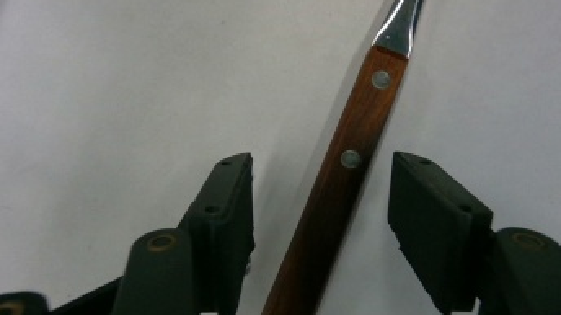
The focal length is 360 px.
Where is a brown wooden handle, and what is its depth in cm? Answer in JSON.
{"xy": [297, 291], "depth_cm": 11.3}
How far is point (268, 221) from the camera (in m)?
0.12
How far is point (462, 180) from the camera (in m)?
0.12
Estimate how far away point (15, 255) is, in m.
0.12
